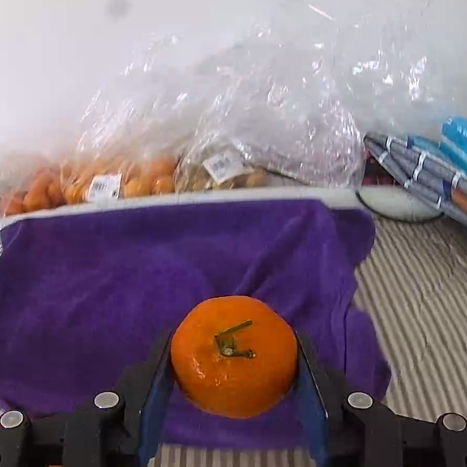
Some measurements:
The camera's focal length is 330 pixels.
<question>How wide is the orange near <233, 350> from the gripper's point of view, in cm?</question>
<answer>4.1 centimeters</answer>
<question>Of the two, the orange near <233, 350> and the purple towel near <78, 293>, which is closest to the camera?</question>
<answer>the orange</answer>
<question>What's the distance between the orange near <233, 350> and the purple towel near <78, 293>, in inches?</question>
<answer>9.0 inches</answer>
